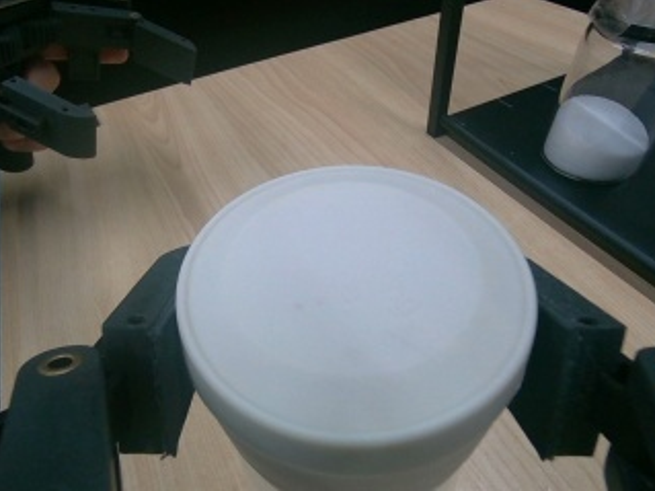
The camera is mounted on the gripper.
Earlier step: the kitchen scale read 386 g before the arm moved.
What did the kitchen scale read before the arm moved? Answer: 386 g
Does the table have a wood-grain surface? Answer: Yes, the table has a light wood-grain surface.
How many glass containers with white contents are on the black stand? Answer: One
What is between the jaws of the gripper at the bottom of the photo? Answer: A white, round container
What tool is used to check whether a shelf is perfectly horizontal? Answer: A spirit level
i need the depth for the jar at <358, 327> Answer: 7.0 cm.
